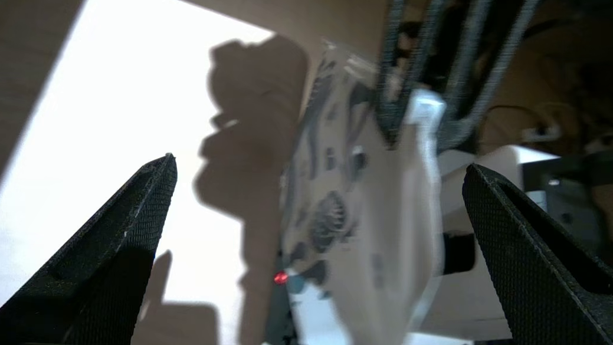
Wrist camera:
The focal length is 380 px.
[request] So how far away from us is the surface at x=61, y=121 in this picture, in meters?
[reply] ~0.276 meters
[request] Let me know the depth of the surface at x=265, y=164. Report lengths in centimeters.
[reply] ~32.1 centimeters
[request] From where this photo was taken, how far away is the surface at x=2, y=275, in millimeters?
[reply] ~230 millimeters
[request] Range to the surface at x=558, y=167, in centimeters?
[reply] ~28.1 centimeters
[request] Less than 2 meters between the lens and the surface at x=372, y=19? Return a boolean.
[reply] true
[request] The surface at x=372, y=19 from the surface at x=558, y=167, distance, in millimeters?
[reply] ~1332 millimeters
